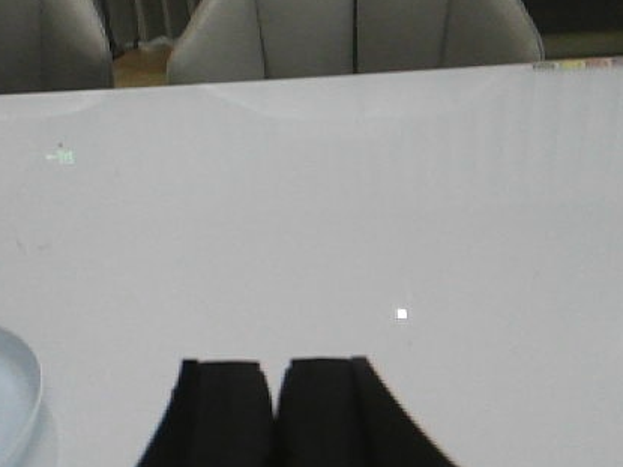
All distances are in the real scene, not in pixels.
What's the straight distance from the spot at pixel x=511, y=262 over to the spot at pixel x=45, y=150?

0.459 metres.

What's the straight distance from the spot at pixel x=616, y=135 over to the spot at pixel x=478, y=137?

0.114 metres.

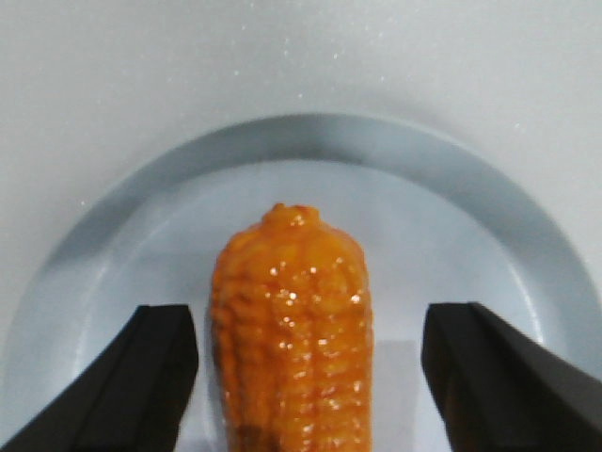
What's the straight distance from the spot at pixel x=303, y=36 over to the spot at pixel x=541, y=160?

0.086 metres.

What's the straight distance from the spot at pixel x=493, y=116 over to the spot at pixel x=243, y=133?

0.079 metres.

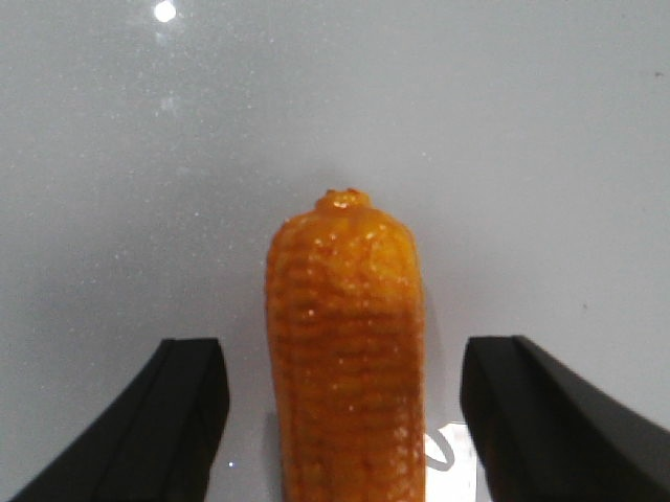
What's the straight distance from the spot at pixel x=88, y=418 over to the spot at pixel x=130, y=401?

0.085 metres.

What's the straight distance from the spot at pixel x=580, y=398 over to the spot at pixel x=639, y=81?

0.137 metres.

